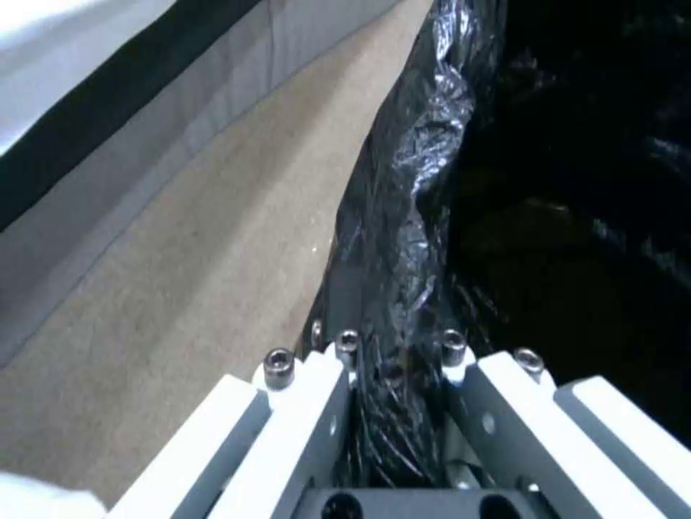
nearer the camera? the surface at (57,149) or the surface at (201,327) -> the surface at (57,149)
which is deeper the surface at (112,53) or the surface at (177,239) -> the surface at (177,239)
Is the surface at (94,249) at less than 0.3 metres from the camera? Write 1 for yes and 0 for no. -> 0
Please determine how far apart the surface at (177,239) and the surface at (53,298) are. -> 0.156 metres
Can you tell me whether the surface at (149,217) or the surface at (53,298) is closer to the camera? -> the surface at (53,298)
